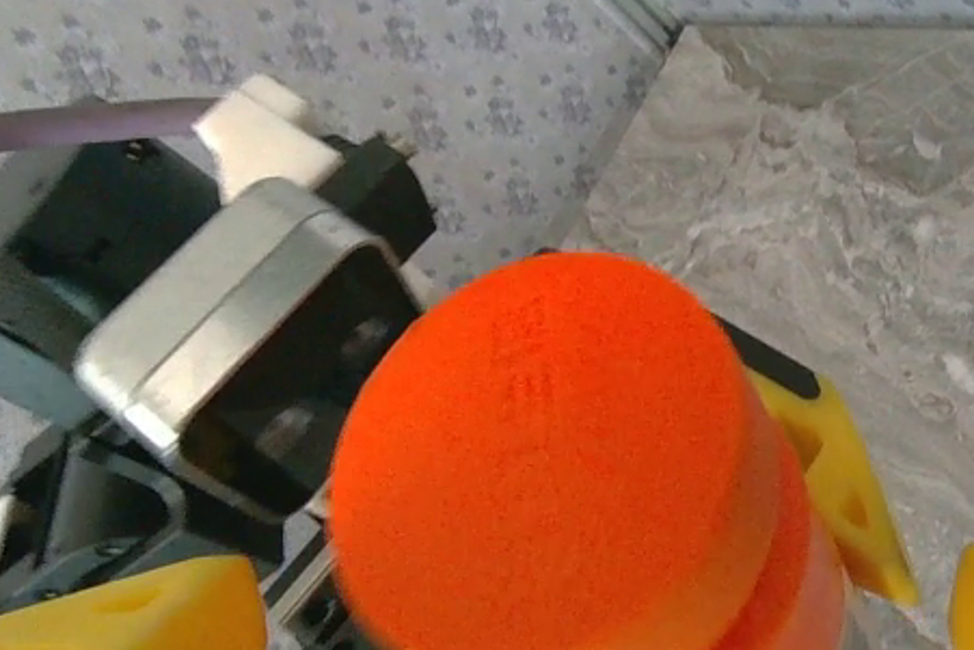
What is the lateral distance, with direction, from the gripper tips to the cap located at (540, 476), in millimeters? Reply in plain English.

7 mm to the left, roughly.

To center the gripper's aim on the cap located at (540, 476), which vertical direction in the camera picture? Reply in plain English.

I'd say up.

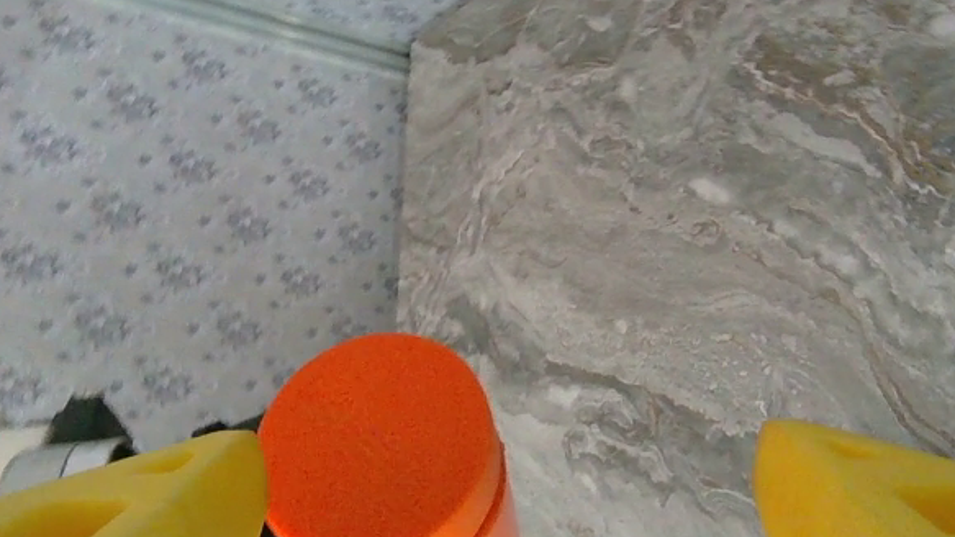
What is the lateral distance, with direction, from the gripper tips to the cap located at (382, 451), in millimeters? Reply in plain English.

25 mm to the left, roughly.

